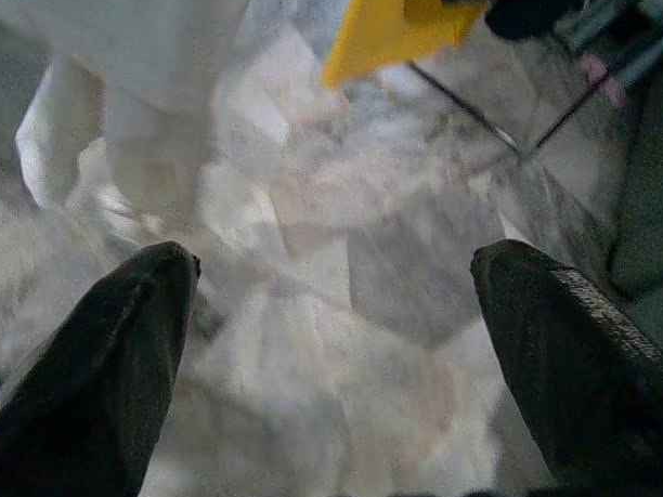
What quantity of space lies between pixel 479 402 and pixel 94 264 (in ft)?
2.35

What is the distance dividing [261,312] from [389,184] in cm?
41.5

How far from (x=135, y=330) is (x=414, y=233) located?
89.4 cm

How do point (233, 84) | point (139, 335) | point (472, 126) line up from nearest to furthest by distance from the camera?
1. point (139, 335)
2. point (233, 84)
3. point (472, 126)

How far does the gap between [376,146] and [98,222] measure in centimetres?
60.1

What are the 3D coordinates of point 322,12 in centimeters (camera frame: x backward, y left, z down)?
(-115.8, 2.4, -63.7)

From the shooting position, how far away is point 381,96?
1.09 metres

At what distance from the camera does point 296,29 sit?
3.585 feet

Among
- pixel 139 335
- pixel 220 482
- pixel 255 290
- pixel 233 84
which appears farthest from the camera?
pixel 233 84

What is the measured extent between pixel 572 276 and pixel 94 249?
0.76 meters

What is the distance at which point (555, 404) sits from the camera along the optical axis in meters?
0.07

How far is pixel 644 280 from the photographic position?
36.58 inches

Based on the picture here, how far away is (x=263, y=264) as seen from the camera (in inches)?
31.35

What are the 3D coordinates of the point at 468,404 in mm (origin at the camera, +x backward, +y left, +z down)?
(-813, -255, 290)

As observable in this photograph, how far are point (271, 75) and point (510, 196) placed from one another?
2.143ft

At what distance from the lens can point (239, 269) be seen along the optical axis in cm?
77.8

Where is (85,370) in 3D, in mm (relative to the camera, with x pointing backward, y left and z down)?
(-58, 33, 16)

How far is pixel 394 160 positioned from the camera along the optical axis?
3.303 feet

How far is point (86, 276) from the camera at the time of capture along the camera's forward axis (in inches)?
26.90

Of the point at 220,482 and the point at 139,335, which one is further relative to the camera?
the point at 220,482

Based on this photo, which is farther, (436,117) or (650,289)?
(436,117)

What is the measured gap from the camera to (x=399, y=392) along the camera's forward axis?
2.550ft
